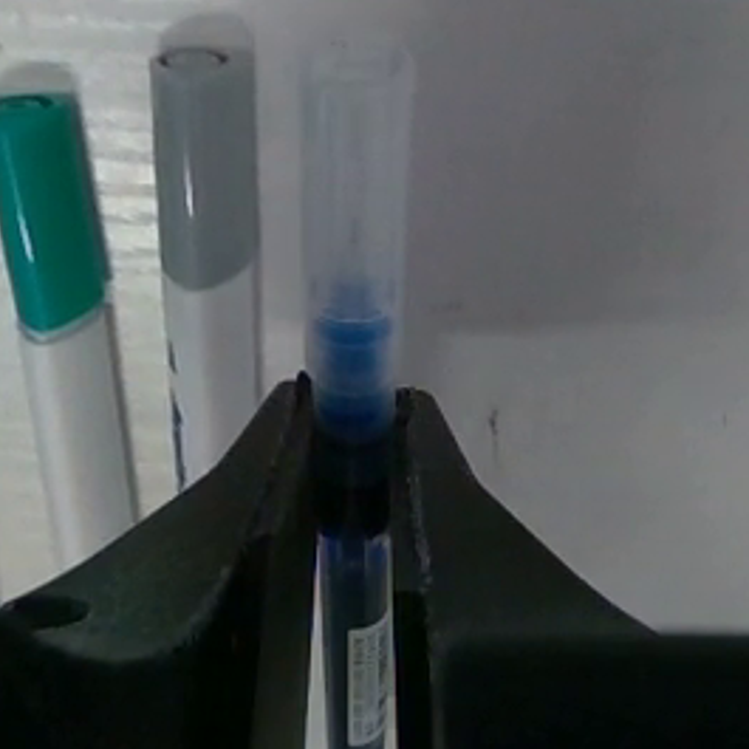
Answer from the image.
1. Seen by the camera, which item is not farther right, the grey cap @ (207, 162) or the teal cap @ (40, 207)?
the teal cap
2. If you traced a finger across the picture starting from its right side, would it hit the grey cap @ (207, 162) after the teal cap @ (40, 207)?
no
